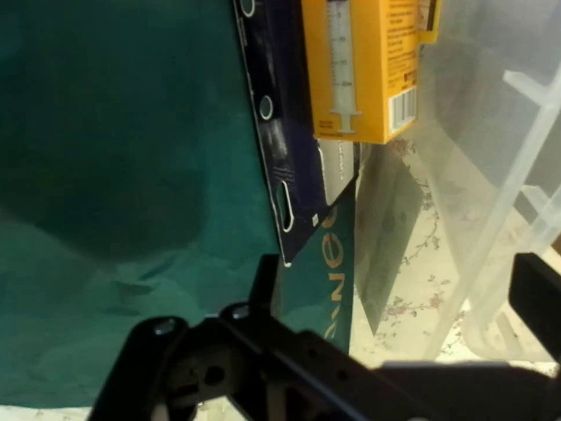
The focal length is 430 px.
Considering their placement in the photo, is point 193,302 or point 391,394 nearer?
point 391,394

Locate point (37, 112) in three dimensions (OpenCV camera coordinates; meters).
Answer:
(-0.073, -0.030, 0.137)

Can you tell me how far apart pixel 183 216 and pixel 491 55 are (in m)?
0.162

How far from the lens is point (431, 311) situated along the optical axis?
280 millimetres

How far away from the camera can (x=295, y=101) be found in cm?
23.5

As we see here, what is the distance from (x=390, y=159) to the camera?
0.318 metres

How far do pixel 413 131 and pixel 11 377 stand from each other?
271 millimetres

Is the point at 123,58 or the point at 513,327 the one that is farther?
the point at 513,327

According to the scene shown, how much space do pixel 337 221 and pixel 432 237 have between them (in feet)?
0.300

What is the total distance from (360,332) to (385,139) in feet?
0.747

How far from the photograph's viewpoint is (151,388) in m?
0.089

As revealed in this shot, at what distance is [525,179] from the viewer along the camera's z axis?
7.49 inches

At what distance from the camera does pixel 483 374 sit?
9.0cm

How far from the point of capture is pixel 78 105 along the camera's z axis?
0.145 metres

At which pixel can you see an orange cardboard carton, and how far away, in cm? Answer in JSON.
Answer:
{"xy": [366, 71], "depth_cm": 20.0}

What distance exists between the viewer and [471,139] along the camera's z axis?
21.9 centimetres

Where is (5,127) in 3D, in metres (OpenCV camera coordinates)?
(-0.079, -0.024, 0.132)

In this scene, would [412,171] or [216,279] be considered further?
[412,171]
